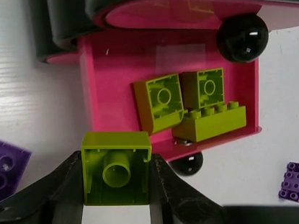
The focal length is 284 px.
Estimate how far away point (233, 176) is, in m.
0.397
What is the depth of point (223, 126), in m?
0.247
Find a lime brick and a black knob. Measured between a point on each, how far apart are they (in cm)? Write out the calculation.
Lime brick: pixel (116, 178), depth ≈ 13.1 cm
Black knob: pixel (241, 36), depth ≈ 16.7 cm
Difference across the image ≈ 10.7 cm
Depth difference = 16.7 - 13.1 = 3.6 cm
Total distance = √(difference across the image² + depth difference²) = √(10.7² + 3.6²) = 11.3 cm
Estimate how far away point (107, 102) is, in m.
0.220
